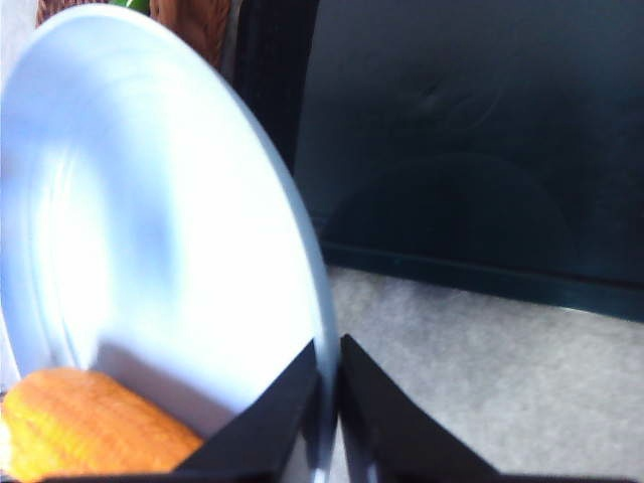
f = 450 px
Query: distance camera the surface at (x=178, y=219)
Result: Approximately 161 mm.
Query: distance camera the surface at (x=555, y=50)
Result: Approximately 166 mm.
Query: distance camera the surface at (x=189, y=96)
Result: Approximately 141 mm.
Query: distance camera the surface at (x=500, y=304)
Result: Approximately 182 mm.
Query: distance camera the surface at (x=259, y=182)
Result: Approximately 132 mm.
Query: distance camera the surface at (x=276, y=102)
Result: Approximately 264 mm.
